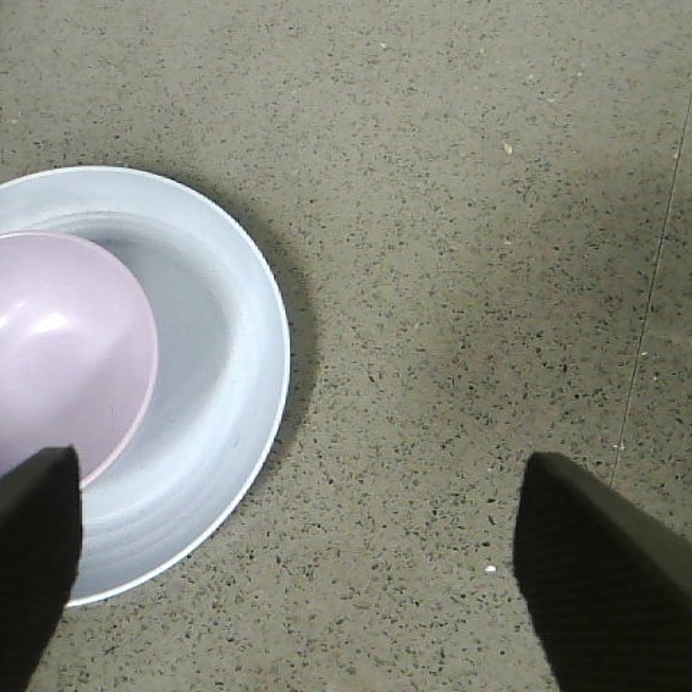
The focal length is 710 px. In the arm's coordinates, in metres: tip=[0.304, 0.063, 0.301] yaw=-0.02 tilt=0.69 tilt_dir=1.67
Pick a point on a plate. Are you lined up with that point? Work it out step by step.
Plate: at (195, 454)
Spot straight below the gripper: (343, 537)
Gap right in the image ≈ -0.073 m
Gap up in the image ≈ 0.038 m
Image right, in the arm's axes = (cos(yaw), sin(yaw)) = (cos(-0.02), sin(-0.02)) = (1.000, -0.020)
Image up, in the arm's axes = (-sin(yaw), cos(yaw)) = (0.020, 1.000)
Move = gap right × image right + gap up × image up = -0.073 × (1.000, -0.020) + 0.038 × (0.020, 1.000) = (-0.072, 0.039) m
Goal = tip + move = (0.304, 0.063) + (-0.072, 0.039) = (0.232, 0.102) m
Length of the move = √((-0.072)² + 0.039²) = 0.082 m
Lined up (within 0.02 m)? 0.082 ≥ 0.02, so no
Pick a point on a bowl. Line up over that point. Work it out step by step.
Bowl: at (15, 349)
Spot straight below the gripper: (343, 537)
Gap right in the image ≈ -0.173 m
Gap up in the image ≈ 0.093 m
Image right, in the arm's axes = (cos(yaw), sin(yaw)) = (cos(-0.02), sin(-0.02)) = (1.000, -0.020)
Image up, in the arm's axes = (-sin(yaw), cos(yaw)) = (0.020, 1.000)
Move = gap right × image right + gap up × image up = -0.173 × (1.000, -0.020) + 0.093 × (0.020, 1.000) = (-0.171, 0.096) m
Goal = tip + move = (0.304, 0.063) + (-0.171, 0.096) = (0.133, 0.159) m
Length of the move = √((-0.171)² + 0.096²) = 0.196 m
Lined up before moving (within 0.02 m)? 0.196 ≥ 0.02, so no
